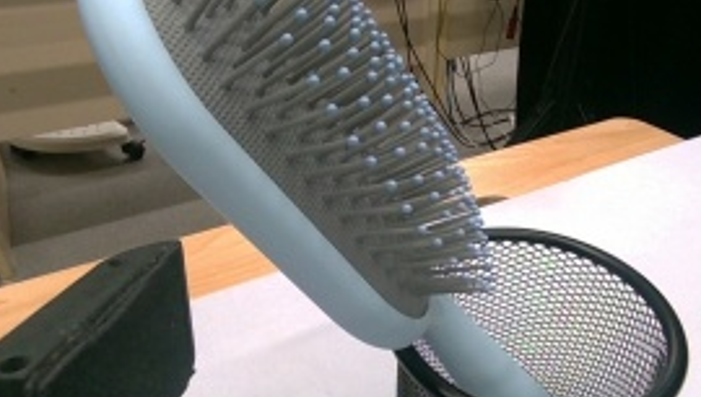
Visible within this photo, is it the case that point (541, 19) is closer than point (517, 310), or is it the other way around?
point (517, 310)

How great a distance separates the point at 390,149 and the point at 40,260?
147.6 centimetres

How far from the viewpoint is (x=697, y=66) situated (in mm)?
1262

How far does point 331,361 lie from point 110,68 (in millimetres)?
211

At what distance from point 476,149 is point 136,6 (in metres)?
1.708

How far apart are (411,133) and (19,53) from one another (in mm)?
1257

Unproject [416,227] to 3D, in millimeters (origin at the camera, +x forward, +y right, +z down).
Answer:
(120, 14, 6)

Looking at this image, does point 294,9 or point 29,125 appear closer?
point 294,9

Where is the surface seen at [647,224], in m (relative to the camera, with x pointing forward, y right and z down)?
(0.375, 0.206, 0.018)

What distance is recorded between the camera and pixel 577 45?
1.287m

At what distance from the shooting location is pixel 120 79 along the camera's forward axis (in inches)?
3.79

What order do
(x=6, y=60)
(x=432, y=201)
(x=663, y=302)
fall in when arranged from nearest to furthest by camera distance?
1. (x=432, y=201)
2. (x=663, y=302)
3. (x=6, y=60)

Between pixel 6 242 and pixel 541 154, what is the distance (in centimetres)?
133.8

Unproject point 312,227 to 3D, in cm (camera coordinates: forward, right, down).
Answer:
(11.1, -0.7, 0.6)

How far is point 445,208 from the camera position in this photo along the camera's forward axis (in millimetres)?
127

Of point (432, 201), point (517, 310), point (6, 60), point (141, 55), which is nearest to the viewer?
point (141, 55)

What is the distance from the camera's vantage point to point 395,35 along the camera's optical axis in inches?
58.11

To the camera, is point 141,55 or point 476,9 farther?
point 476,9

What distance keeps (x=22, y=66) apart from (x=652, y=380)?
1292 mm

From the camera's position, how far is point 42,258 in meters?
1.388

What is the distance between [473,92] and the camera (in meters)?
1.671

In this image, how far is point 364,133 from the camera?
0.112 metres

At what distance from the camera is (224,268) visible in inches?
14.65
